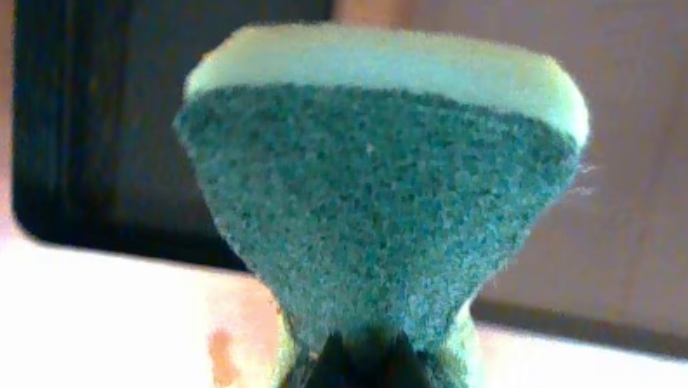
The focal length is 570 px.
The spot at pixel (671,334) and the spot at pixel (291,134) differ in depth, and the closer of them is the spot at pixel (291,134).
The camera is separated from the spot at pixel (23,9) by 331 millimetres.
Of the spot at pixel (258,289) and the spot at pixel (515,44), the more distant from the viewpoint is the spot at pixel (258,289).
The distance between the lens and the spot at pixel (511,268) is 378 millimetres.
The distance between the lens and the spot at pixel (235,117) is 78 millimetres.
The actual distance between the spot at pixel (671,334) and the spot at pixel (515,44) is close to 226 millimetres.
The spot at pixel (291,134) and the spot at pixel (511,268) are 328 millimetres apart.
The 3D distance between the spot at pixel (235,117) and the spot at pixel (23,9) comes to 321 millimetres.
